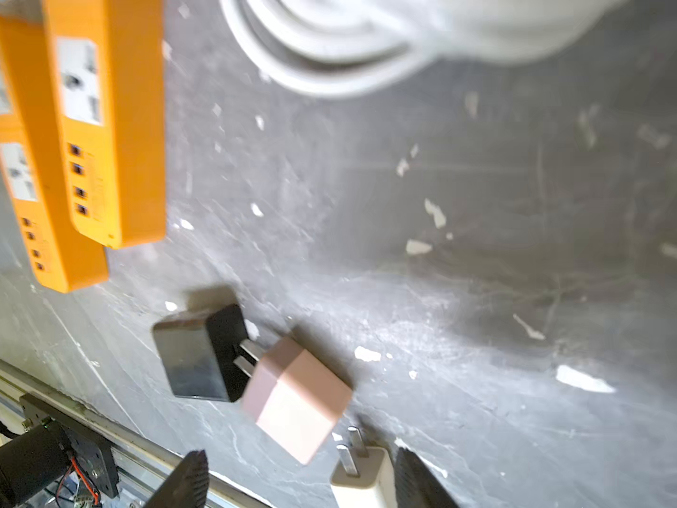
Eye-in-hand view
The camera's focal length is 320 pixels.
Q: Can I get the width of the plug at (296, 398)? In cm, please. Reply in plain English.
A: Around 4.3 centimeters, I'd say.
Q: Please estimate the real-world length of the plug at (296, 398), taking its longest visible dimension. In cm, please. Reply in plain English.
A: I make the plug at (296, 398) about 6.2 centimeters.
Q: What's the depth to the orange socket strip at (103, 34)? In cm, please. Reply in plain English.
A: Maybe 13.4 centimeters.
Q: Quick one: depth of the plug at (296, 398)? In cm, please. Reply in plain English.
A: The plug at (296, 398) sits about 14.6 centimeters away.
